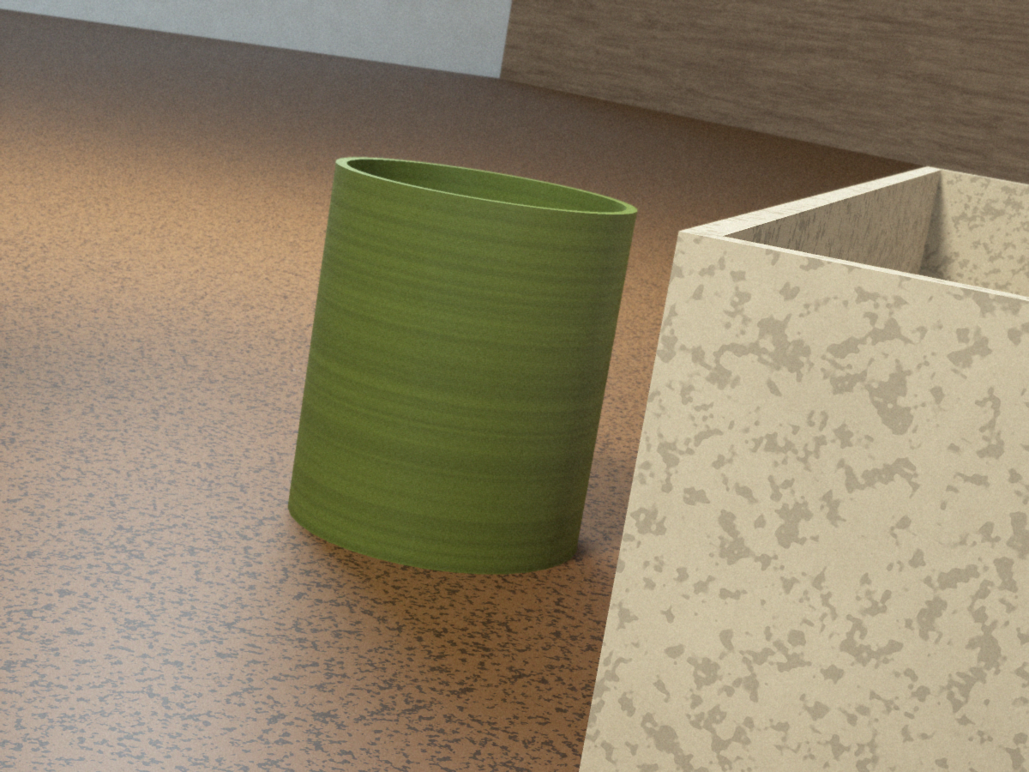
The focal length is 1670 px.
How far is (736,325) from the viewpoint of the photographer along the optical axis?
237 mm

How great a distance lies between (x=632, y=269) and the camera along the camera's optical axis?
43.93 inches

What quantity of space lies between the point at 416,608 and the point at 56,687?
104mm

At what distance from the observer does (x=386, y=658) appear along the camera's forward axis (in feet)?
1.252

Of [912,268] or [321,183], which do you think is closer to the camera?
[912,268]

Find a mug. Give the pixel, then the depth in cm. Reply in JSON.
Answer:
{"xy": [457, 365], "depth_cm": 43.6}

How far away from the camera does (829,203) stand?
33.8 centimetres

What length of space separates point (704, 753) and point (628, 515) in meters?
0.037

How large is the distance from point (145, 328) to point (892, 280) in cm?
50.1

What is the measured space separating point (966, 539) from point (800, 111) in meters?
3.667

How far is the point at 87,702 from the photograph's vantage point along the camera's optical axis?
1.094 feet

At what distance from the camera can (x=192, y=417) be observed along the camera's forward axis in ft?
1.840

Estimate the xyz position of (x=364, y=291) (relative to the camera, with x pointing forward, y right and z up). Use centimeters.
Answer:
(44.2, -4.0, 2.5)

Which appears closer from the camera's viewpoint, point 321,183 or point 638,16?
point 321,183

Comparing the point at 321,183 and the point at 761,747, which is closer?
the point at 761,747

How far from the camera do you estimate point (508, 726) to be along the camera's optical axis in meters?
0.355

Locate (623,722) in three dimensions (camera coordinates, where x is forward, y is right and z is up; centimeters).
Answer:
(25.1, 1.6, -5.1)

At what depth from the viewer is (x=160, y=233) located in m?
0.936
